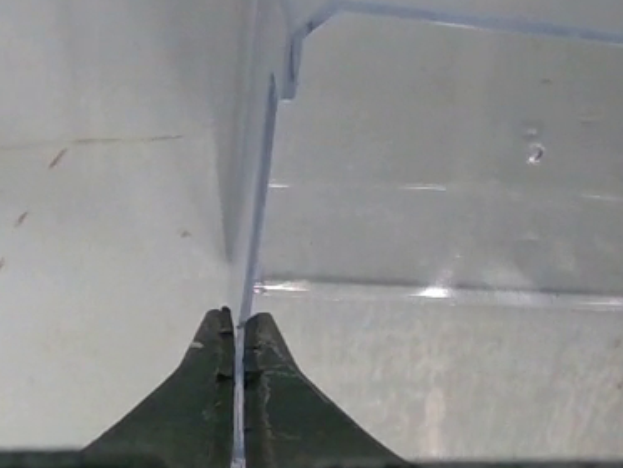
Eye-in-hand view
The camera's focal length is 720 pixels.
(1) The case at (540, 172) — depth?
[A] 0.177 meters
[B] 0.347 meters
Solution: [A]
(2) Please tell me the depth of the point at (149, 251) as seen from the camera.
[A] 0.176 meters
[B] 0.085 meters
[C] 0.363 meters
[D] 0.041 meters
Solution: [A]
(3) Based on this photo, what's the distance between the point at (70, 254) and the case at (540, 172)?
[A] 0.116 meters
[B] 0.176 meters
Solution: [A]
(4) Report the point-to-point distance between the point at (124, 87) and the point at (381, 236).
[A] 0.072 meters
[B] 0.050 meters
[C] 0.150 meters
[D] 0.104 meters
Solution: [A]
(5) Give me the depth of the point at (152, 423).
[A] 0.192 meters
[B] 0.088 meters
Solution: [B]
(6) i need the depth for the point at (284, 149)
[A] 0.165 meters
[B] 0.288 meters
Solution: [A]
